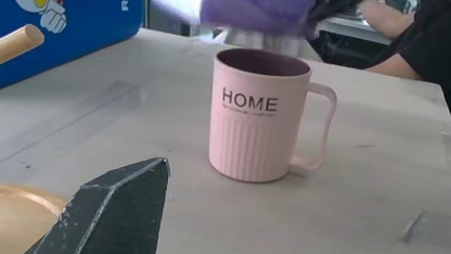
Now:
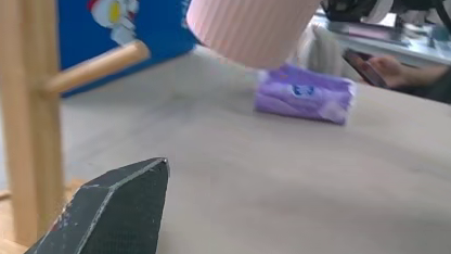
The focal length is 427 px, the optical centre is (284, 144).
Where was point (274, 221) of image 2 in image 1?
[217, 209]
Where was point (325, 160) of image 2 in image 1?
hidden
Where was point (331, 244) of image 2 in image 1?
[276, 229]
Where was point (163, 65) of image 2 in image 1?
[101, 52]
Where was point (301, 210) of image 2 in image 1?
[246, 195]
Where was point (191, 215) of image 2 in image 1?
hidden
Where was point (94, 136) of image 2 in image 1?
[25, 130]
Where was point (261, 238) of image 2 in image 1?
[203, 227]
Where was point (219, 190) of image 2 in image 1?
hidden
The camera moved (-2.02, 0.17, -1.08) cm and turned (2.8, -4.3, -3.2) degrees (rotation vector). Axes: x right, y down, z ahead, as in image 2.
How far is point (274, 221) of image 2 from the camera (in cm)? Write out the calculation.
Match in image 1: (217, 209)
Lens distortion: small
With the camera's turn undone = (217, 209) rotated by (-2.8, 4.3, 3.2) degrees = (245, 227)
Shift in x = 245 - 274 = -29 px
Pixels from centre = 245 - 284 = -39 px
Depth = (focal length · move right - pixels from centre · move ahead) / shift = (427 · (-2.02) - (-39) · (-1.08)) / (-29) = (-862.54 - 42.12) / (-29) = -904.66 / (-29) = 31.2 cm
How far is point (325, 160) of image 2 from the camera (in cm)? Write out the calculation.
Match in image 1: hidden, so can't triangulate
Estimated depth ≈ 41.6 cm
